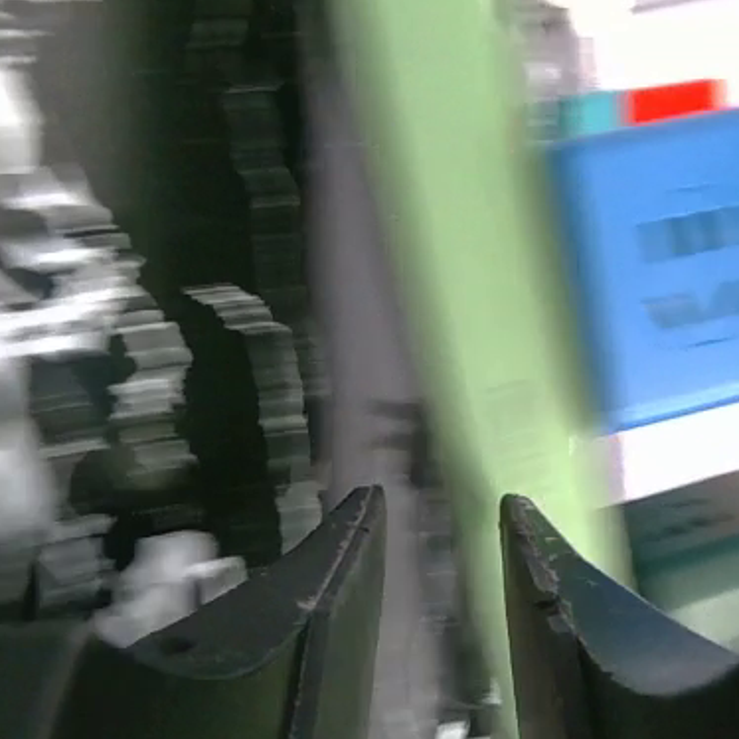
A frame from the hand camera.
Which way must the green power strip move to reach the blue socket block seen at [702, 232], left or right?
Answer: right
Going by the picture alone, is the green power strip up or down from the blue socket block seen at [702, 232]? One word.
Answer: up
